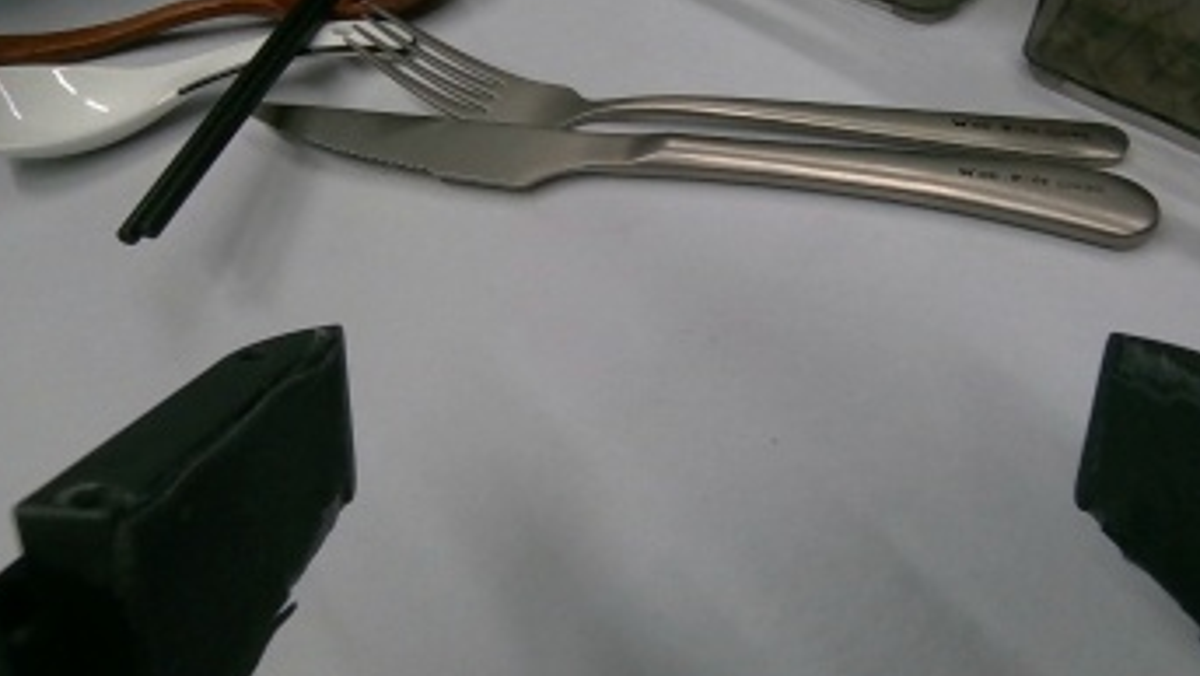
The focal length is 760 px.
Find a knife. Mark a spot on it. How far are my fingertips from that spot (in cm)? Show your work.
Where the fingertips would meet: pixel (695, 338), depth ≈ 11.2 cm
Knife: pixel (1072, 201), depth ≈ 15.6 cm
Forward = object depth - fingertip depth = 15.6 - 11.2 = 4.4 cm
Right of the fingertips ≈ 8.1 cm
Down from the fingertips ≈ -2.6 cm
Distance = √(forward² + right² + down²) = √(4.4² + 8.1² + (-2.6)²) = 9.6 cm
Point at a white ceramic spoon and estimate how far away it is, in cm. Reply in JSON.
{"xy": [15, 110], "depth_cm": 21.8}
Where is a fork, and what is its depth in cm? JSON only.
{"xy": [453, 82], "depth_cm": 21.6}
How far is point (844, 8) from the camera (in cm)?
21.9
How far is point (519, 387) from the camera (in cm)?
15.1
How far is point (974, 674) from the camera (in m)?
0.108
